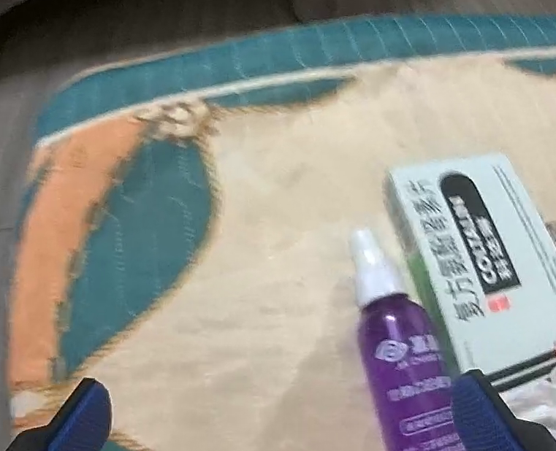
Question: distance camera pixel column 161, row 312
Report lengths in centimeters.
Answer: 20.4 cm.

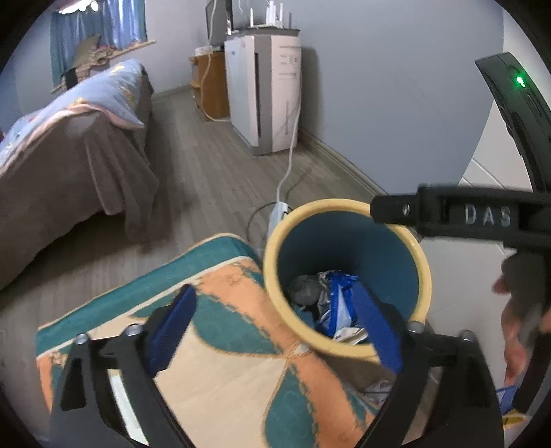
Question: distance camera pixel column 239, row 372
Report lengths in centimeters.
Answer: 20.7 cm.

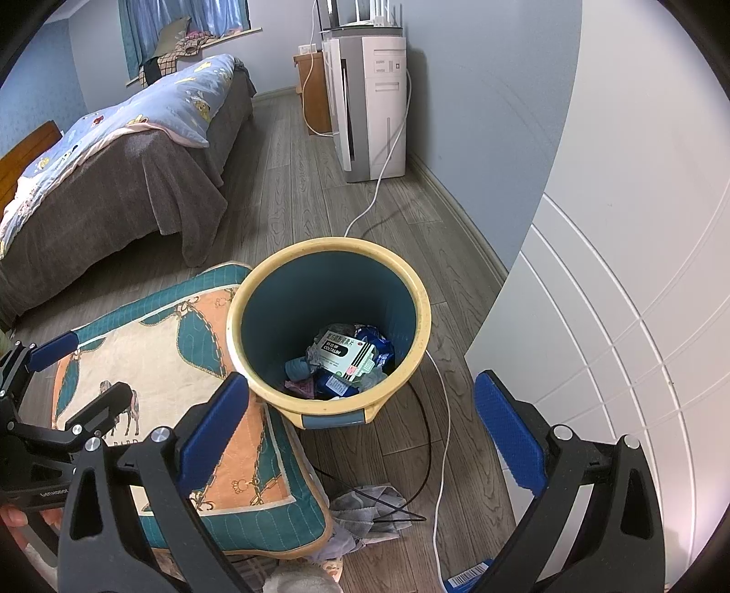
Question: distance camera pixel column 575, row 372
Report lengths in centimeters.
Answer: 23.2 cm.

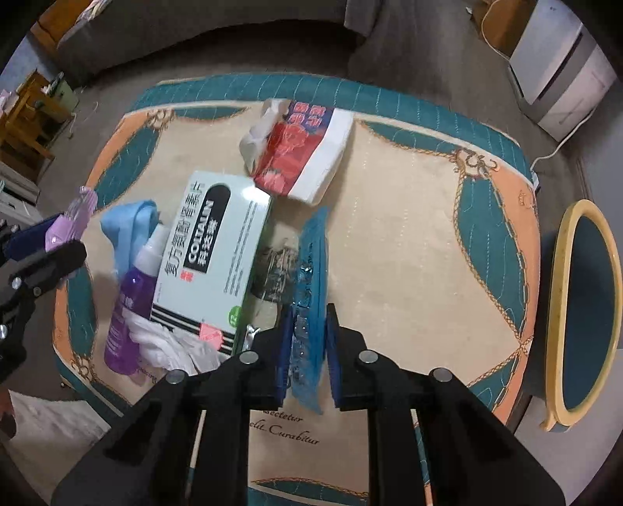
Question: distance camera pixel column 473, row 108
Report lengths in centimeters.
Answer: 46.3 cm.

